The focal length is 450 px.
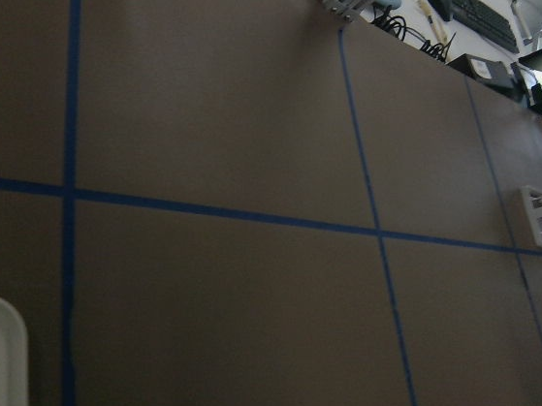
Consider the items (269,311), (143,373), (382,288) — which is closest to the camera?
(143,373)

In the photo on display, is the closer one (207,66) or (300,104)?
(207,66)

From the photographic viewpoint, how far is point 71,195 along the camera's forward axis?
359 mm

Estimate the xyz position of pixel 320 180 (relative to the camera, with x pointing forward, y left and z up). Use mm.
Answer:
(501, -55, 25)

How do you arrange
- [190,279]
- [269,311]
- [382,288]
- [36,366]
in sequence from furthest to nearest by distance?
[382,288] > [269,311] > [190,279] > [36,366]

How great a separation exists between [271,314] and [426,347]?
0.207 meters

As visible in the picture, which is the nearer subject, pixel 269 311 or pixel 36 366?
pixel 36 366

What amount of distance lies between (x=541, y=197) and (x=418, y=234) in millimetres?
339

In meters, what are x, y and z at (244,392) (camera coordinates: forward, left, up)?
(0.383, 0.022, -0.162)

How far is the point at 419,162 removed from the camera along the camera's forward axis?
1.982ft

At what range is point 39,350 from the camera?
0.314 meters

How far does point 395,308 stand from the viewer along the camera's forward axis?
0.503m

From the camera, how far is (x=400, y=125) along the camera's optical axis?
23.94 inches

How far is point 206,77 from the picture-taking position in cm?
46.4

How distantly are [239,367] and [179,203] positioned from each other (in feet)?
0.500

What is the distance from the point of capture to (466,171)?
661 millimetres

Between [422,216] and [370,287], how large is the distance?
138mm

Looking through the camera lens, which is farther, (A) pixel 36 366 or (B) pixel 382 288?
(B) pixel 382 288

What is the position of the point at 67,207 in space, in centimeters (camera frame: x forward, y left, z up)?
(35.5, 16.1, -0.4)

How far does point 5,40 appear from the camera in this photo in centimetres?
37.0

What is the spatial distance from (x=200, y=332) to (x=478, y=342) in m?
0.375

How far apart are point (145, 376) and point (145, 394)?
0.013m

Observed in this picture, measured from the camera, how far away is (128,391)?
0.336 m
